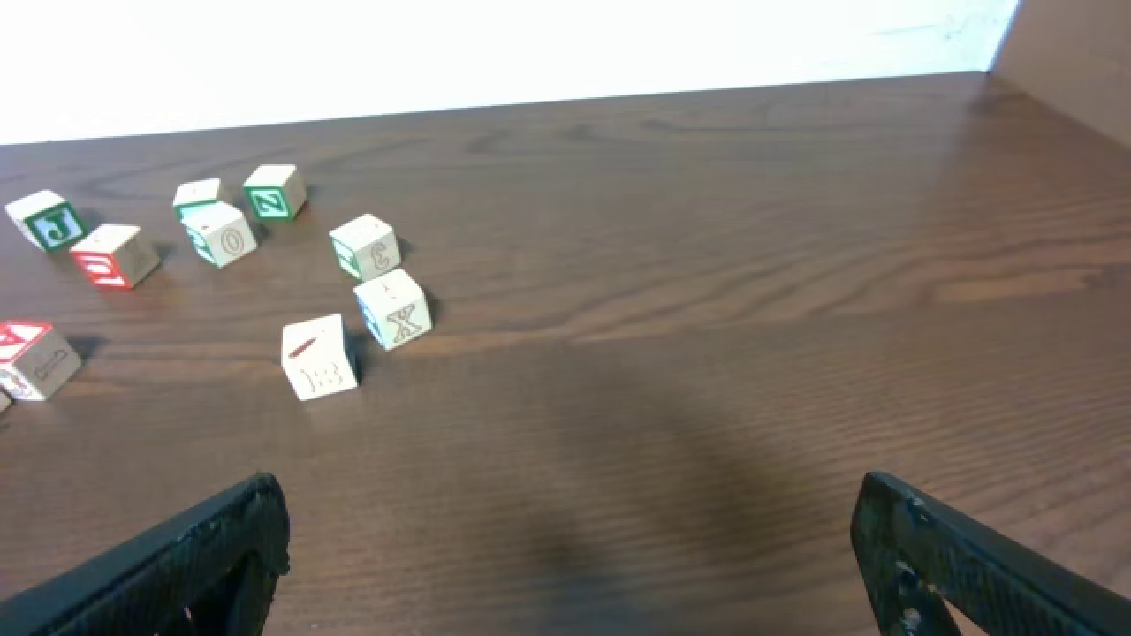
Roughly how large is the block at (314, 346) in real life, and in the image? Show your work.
True size ~ 4.1 cm
Edge pixels: (308, 320), (327, 395)
Size in the image = sqrt((327 - 308)**2 + (395 - 320)**2) = 77 px
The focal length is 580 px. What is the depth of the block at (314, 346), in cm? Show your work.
Distance from the camera = focal length * true size / size in the image = 580 * 4.1 / 77 = 30.9 cm
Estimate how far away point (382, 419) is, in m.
0.29
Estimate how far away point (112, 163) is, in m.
0.51
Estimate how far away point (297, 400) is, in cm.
30.2
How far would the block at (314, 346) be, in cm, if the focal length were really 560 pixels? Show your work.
Distance from the camera = focal length * true size / size in the image = 560 * 4.1 / 77 = 29.8 cm
